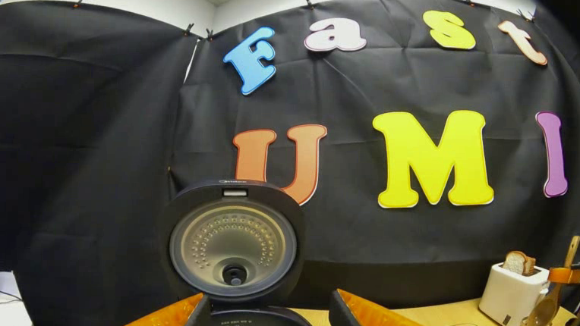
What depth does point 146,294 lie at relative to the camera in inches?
24.92

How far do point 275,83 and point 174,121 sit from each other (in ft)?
1.465

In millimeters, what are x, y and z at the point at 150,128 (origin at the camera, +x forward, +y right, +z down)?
(812, -529, -169)

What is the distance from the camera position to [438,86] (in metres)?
0.568

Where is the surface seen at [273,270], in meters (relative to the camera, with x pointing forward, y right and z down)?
(0.356, -0.025, 0.198)

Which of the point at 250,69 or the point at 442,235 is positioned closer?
the point at 442,235

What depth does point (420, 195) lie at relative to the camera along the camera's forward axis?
0.546 m

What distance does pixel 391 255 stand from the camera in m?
0.535

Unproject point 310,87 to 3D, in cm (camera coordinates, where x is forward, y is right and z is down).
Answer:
(76.8, 6.9, -28.7)

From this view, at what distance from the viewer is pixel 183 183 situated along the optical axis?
0.806 metres

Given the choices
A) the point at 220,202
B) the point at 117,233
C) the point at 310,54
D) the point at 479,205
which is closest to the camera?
the point at 220,202

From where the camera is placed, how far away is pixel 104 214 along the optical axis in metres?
0.611

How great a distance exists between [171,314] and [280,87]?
83.0 centimetres

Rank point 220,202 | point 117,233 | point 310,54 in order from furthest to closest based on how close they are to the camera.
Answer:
1. point 310,54
2. point 117,233
3. point 220,202

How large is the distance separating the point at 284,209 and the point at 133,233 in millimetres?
669

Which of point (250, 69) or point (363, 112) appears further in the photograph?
point (250, 69)

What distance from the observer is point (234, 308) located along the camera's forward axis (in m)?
0.330

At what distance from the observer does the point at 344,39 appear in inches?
29.17

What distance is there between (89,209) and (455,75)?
1228 millimetres

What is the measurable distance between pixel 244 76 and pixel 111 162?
615mm

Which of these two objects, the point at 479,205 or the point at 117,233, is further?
the point at 117,233

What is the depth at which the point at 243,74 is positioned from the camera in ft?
2.937

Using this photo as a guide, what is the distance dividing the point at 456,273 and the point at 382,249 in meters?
0.237
